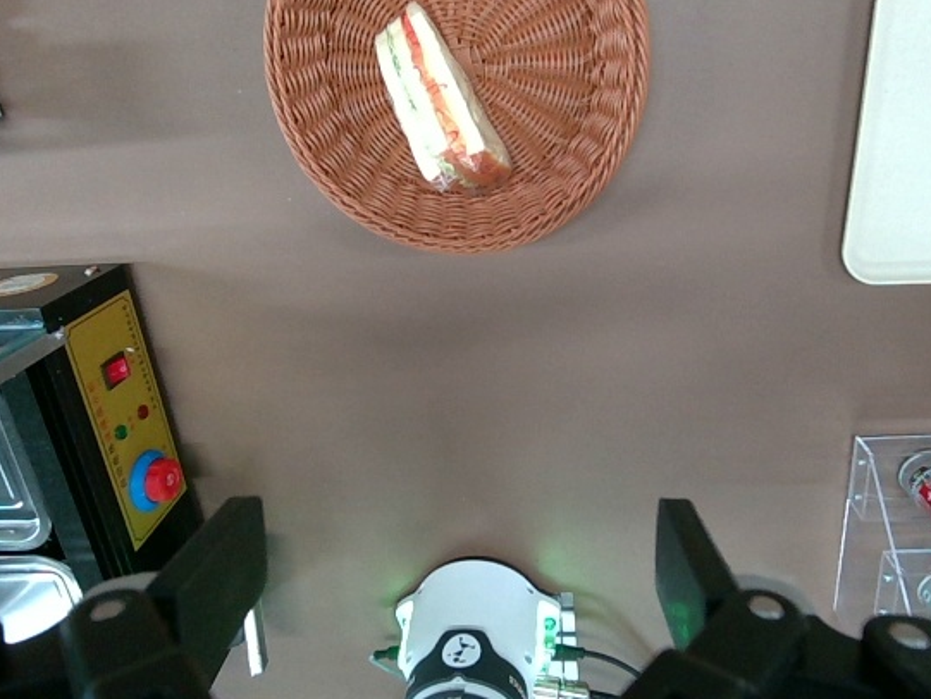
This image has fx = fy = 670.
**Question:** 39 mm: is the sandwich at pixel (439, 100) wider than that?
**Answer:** yes

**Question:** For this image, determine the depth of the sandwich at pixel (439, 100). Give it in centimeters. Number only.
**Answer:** 48.0

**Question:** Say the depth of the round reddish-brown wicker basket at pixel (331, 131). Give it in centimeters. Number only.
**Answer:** 56.4

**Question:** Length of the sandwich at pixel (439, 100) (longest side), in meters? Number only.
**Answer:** 0.146

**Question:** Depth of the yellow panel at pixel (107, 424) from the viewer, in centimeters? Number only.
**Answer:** 59.1

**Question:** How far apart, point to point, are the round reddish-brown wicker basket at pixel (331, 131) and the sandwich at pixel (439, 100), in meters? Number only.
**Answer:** 0.131

